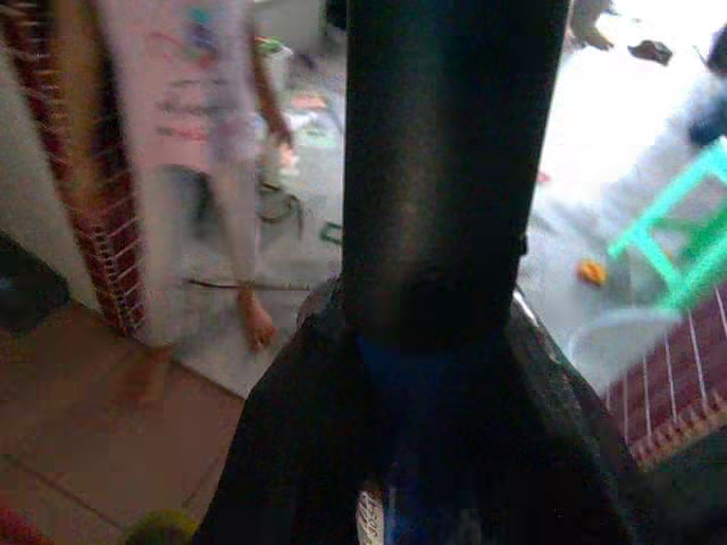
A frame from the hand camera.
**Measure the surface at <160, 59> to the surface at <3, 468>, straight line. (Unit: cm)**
77.3cm.

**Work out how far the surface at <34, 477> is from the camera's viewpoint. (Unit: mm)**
820mm.

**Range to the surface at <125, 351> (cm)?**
95.2cm.

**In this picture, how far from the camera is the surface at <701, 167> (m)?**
1.169m.

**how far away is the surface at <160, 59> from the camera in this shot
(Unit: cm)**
58.9cm.

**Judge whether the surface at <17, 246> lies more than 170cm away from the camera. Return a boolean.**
False

